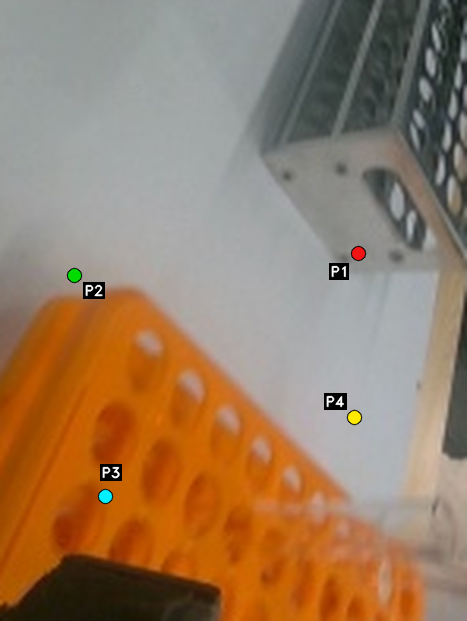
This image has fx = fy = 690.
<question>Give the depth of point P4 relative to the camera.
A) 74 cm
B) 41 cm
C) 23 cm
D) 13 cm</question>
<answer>B) 41 cm</answer>
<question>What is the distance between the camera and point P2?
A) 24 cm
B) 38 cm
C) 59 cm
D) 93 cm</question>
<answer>A) 24 cm</answer>
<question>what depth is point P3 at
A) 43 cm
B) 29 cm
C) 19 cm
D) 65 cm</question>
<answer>C) 19 cm</answer>
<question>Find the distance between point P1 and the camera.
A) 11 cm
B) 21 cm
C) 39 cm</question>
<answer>C) 39 cm</answer>
